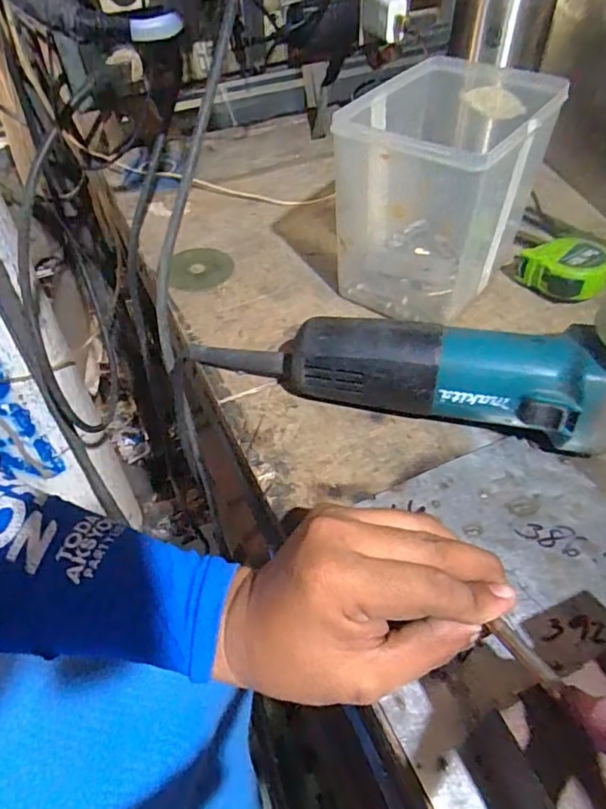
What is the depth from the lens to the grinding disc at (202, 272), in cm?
53.2
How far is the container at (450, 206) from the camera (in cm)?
46.6
